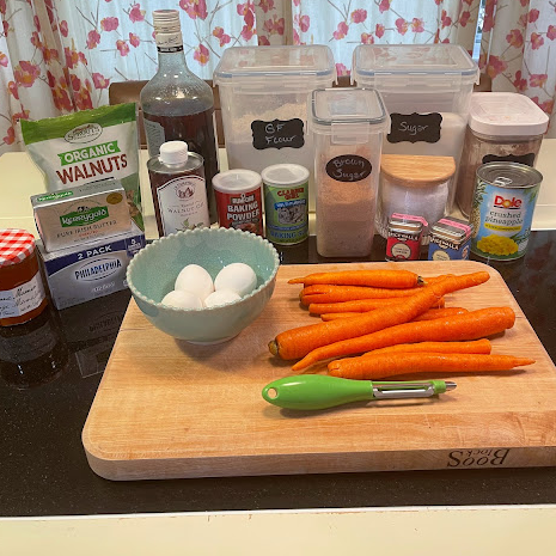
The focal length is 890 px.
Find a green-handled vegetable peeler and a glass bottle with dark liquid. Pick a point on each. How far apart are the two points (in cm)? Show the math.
Green-handled vegetable peeler: at (343, 391), depth ≈ 83.0 cm
Glass bottle with dark liquid: at (178, 103), depth ≈ 110.7 cm
Offset in the image plane ≈ 37.4 cm
Depth offset = 110.7 − 83.0 = 27.7 cm
Straight-line distance = √(offset in the image plane² + depth offset²) = √(37.4² + 27.7²) = 46.5 cm
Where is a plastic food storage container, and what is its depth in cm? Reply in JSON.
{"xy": [347, 167], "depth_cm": 104.5}
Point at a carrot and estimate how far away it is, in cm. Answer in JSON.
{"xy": [414, 334], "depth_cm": 91.4}
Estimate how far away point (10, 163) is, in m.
1.431
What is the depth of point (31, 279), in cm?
97.1
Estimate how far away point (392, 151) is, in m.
1.144
